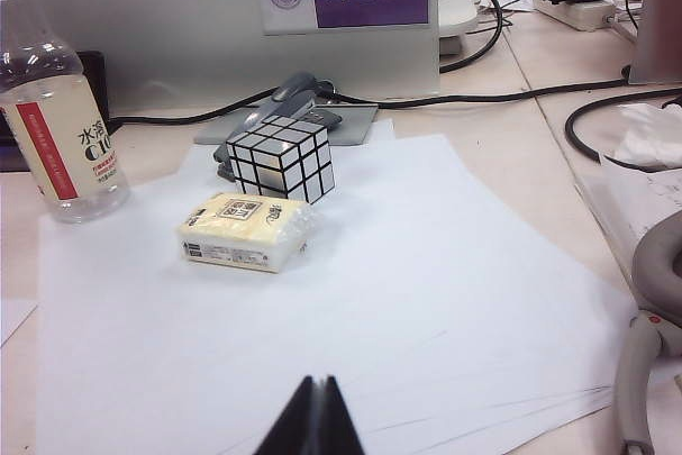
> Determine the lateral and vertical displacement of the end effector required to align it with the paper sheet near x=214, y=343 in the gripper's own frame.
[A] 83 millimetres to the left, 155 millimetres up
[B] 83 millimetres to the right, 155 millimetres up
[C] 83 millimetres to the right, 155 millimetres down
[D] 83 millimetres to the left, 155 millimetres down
[D] 83 millimetres to the left, 155 millimetres down
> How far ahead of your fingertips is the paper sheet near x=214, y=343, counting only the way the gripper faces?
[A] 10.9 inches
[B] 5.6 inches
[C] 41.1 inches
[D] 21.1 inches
[B] 5.6 inches
